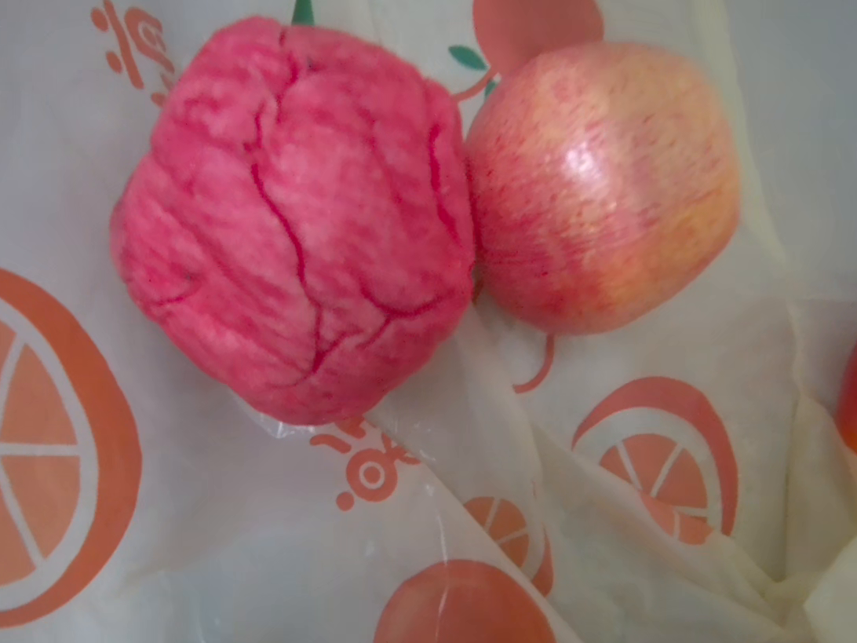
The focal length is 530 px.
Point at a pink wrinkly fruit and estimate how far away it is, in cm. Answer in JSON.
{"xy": [300, 235], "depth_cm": 9.4}
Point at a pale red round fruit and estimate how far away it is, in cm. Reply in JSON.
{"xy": [606, 188], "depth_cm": 11.4}
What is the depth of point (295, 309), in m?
0.097
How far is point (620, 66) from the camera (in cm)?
11.6
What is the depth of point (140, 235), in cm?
10.1
